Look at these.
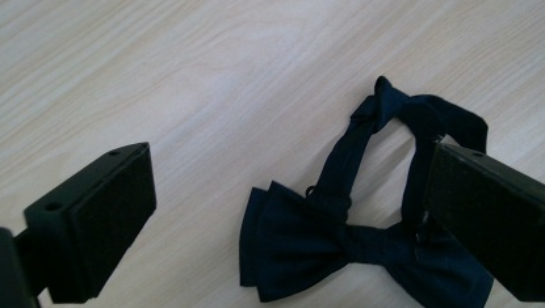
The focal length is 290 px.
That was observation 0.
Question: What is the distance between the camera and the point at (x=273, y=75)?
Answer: The distance from the camera to the point at (x=273, y=75) is 15.9 cm.

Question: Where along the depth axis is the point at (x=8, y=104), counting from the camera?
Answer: The distance between the lens and the point at (x=8, y=104) is 17.1 cm.

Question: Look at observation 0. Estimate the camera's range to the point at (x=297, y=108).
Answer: The z-distance from the camera to the point at (x=297, y=108) is 15.5 cm.

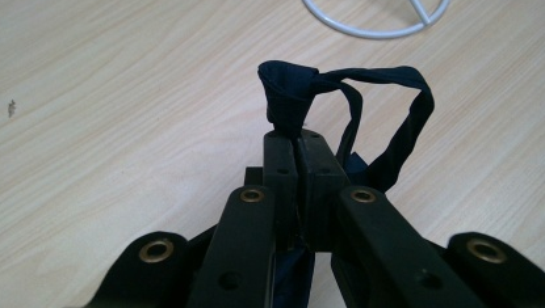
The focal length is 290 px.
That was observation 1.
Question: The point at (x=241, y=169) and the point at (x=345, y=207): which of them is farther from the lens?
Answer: Checking the point at (x=241, y=169) against the point at (x=345, y=207), the farther from the camera turns out to be the point at (x=241, y=169).

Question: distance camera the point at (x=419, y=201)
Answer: The distance between the lens and the point at (x=419, y=201) is 19.2 cm.

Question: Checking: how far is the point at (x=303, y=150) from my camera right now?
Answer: From the lens, the point at (x=303, y=150) is about 10.1 cm away.

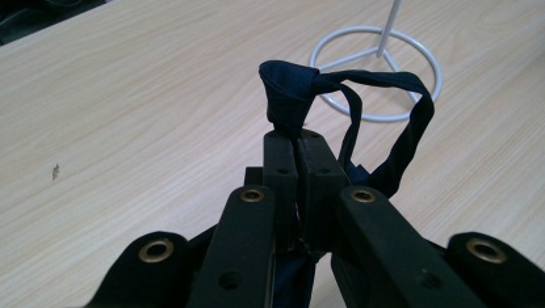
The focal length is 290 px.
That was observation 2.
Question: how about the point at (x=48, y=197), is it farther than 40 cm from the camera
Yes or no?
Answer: No

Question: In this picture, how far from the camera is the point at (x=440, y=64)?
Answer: In camera coordinates, the point at (x=440, y=64) has a depth of 31.0 cm.

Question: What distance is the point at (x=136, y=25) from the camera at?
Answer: Relative to the camera, the point at (x=136, y=25) sits at a depth of 36.2 cm.

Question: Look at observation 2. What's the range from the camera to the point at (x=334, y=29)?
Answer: The depth of the point at (x=334, y=29) is 34.5 cm.

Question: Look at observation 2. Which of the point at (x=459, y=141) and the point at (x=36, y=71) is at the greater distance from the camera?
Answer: Between the point at (x=459, y=141) and the point at (x=36, y=71), the one lying at greater depth is the point at (x=36, y=71).

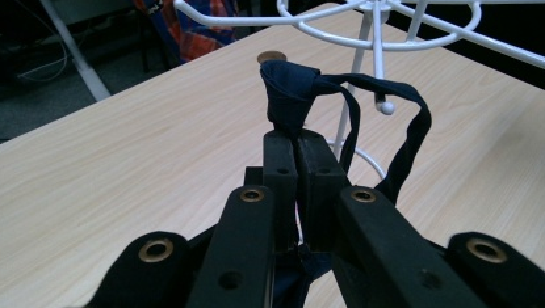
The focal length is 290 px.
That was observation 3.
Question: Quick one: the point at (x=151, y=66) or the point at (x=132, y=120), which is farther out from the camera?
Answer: Given the point at (x=132, y=120) and the point at (x=151, y=66), the farther one from the lens is the point at (x=151, y=66).

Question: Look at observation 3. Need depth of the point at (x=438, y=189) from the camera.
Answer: The depth of the point at (x=438, y=189) is 31.5 cm.

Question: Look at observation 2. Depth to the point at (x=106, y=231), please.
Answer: From the lens, the point at (x=106, y=231) is about 23.2 cm away.

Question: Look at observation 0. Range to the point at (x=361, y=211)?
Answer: The distance between the camera and the point at (x=361, y=211) comes out to 14.5 cm.

